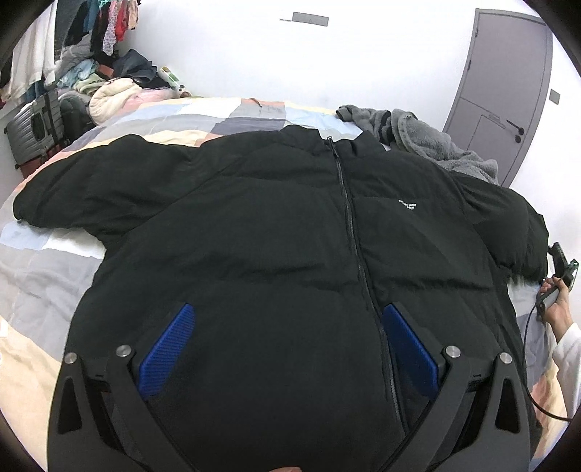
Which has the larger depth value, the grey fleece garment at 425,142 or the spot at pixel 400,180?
The grey fleece garment at 425,142
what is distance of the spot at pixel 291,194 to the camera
~0.278 m
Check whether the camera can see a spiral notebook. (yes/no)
No
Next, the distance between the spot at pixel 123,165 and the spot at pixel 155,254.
~0.150 m
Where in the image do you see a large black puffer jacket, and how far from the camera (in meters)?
275,232, 0.227 m
